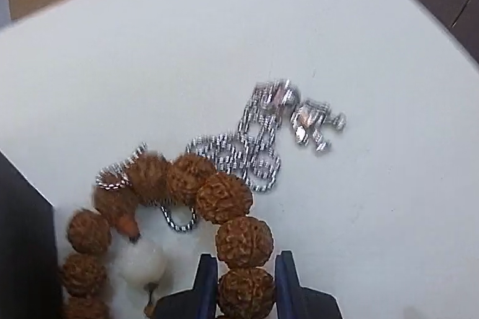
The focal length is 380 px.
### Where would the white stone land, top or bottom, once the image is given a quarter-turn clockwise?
Top

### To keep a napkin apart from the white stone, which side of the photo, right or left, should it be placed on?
Right

